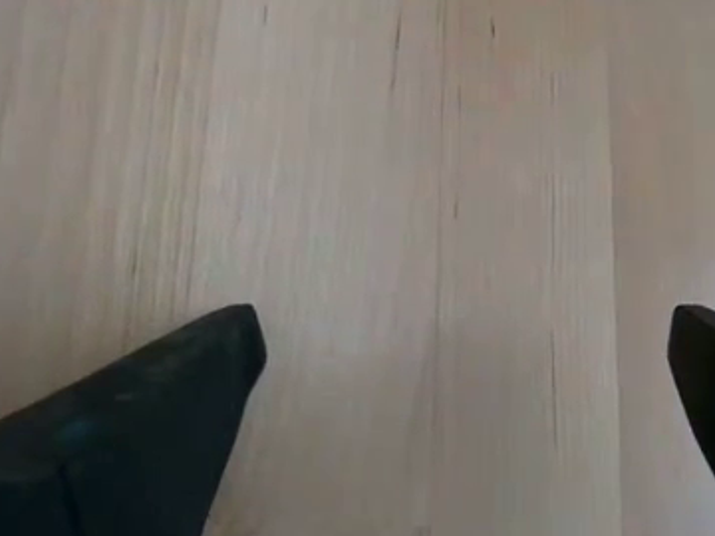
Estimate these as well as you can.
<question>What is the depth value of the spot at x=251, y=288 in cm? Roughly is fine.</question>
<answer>12 centimeters</answer>
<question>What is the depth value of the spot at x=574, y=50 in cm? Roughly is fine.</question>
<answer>15 centimeters</answer>
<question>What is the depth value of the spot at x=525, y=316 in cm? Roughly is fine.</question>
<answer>14 centimeters</answer>
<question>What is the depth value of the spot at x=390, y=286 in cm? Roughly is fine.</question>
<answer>13 centimeters</answer>
